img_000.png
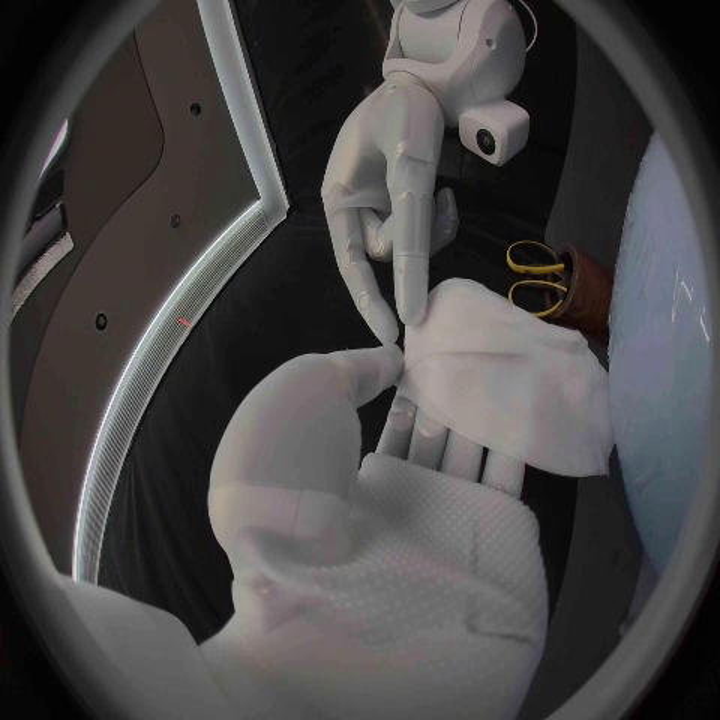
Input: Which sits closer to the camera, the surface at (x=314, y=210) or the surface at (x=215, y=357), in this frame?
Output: The surface at (x=215, y=357).
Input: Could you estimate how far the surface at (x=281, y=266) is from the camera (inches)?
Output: Approximately 41.4 inches.
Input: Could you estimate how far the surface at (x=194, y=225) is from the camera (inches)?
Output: Approximately 32.1 inches.
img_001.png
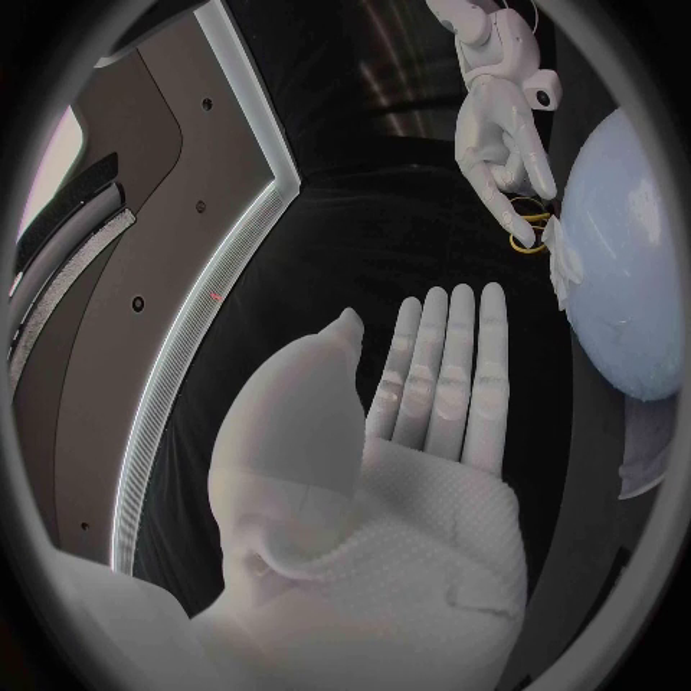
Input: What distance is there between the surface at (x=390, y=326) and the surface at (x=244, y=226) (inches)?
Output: Approximately 45.3 inches.
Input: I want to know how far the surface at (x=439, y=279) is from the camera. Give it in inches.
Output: Approximately 27.3 inches.
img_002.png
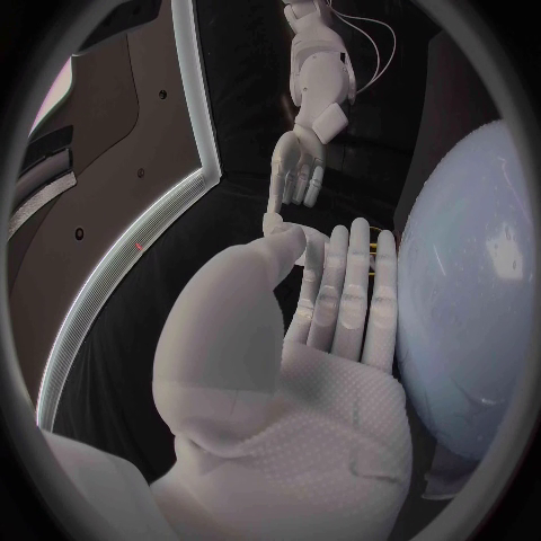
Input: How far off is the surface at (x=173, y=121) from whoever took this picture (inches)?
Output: Approximately 33.2 inches.
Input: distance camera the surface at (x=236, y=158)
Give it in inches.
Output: Approximately 52.3 inches.
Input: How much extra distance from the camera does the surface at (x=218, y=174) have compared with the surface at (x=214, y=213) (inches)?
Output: Approximately 11.2 inches.
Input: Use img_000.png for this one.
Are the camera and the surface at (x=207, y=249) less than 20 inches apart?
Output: Nope.
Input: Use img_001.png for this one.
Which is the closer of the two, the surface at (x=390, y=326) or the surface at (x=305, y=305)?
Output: The surface at (x=390, y=326).
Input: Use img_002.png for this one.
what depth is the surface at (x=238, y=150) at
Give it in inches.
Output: Approximately 49.5 inches.
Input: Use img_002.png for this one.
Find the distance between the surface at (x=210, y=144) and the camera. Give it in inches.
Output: Approximately 48.7 inches.
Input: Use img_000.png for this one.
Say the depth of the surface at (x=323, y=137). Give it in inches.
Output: Approximately 36.0 inches.
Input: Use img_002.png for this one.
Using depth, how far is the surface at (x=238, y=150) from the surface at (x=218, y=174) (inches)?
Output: Approximately 13.5 inches.
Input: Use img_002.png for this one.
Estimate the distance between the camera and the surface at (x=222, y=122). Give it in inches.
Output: Approximately 44.5 inches.
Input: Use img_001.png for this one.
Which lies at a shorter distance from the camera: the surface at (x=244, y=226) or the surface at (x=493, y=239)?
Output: The surface at (x=493, y=239).
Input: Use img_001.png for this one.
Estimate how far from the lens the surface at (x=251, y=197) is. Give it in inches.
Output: Approximately 43.8 inches.
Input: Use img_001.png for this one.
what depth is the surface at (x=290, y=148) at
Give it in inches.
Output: Approximately 46.7 inches.
